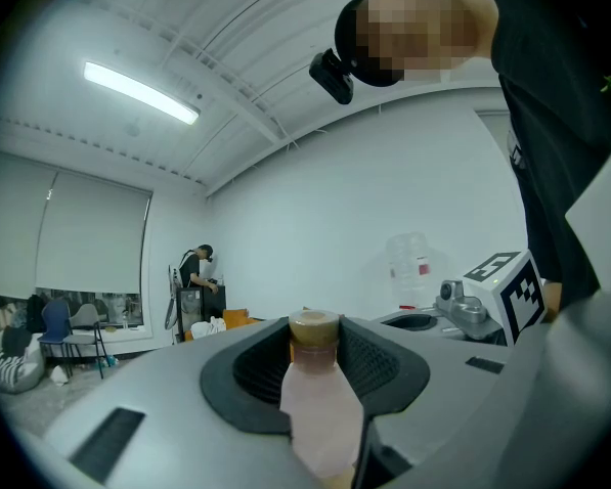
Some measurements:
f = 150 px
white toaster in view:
NO
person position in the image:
(191, 269)
